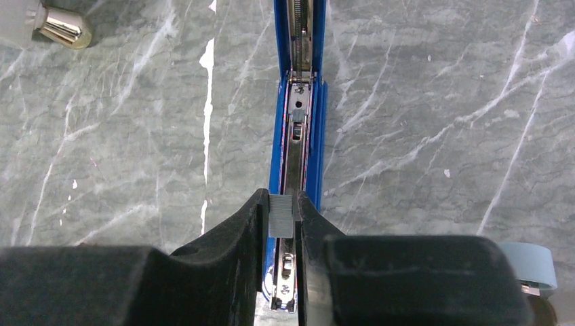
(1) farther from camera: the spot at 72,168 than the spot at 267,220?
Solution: Yes
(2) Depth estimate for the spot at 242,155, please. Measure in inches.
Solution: Roughly 8.0 inches
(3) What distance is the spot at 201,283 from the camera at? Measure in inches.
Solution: Roughly 1.9 inches
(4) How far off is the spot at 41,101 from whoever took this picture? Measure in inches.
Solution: Roughly 8.6 inches
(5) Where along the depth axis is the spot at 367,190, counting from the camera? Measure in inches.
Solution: Roughly 7.7 inches
